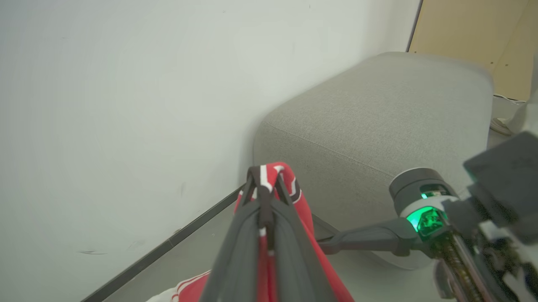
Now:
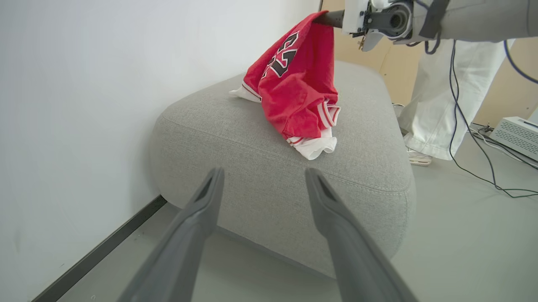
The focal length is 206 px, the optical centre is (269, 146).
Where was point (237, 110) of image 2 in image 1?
[318, 119]
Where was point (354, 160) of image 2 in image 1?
[410, 165]
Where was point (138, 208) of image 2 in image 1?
[243, 183]
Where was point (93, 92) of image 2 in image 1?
[226, 106]
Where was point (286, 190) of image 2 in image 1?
[349, 182]
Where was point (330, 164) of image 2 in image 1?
[388, 166]
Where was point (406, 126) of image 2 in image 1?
[518, 133]
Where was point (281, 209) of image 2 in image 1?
[345, 197]
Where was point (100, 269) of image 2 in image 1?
[218, 219]
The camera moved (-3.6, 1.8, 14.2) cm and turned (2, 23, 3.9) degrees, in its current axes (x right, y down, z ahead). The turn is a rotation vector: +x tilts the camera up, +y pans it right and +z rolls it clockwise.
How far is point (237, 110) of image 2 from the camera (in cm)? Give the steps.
Same point in image 1: (318, 119)
Lens distortion: small
Without the rotation = (318, 119) rotated by (-2, -23, -3.9) degrees = (232, 126)
Parallax in y = 126 - 110 = 16 px
Pixels from centre = 126 - 146 = -20 px
Depth = (focal length × move down - pixels from centre × move ahead) / parallax = (206 × 1.8 - (-20) × 14.2) / 16 = (370.8 - (-284)) / 16 = 654.8 / 16 = 40.9 cm
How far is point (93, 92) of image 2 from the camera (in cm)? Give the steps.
Same point in image 1: (226, 106)
Lens distortion: too large to triangulate
Depth by eye ≈ 35.7 cm
